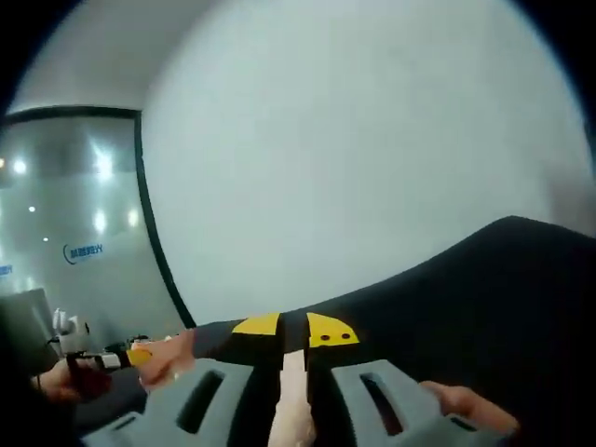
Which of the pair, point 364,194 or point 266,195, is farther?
point 266,195

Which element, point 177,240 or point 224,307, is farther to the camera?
point 177,240

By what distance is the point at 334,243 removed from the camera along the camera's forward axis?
1.397 feet

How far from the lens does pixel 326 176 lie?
0.410 metres

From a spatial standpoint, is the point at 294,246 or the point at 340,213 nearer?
the point at 340,213

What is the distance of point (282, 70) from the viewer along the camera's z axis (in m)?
0.405

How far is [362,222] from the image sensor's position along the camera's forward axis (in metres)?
0.389

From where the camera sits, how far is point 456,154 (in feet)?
0.881

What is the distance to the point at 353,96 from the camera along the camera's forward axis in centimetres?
34.4

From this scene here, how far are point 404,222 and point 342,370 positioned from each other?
354mm

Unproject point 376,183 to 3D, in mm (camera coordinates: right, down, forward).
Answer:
(157, -76, 362)

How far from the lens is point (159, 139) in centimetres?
78.3

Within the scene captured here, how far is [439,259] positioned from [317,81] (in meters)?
0.467

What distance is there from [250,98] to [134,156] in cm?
105.4

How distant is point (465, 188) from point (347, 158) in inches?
10.00

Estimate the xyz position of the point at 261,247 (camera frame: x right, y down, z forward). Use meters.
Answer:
(-0.099, 0.068, 0.528)

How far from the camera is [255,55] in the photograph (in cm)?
43.1

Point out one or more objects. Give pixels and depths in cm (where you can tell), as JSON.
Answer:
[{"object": "dark-framed glass partition", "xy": [69, 214]}, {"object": "plain white wall", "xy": [354, 140], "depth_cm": 36.6}, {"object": "table", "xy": [494, 298]}]
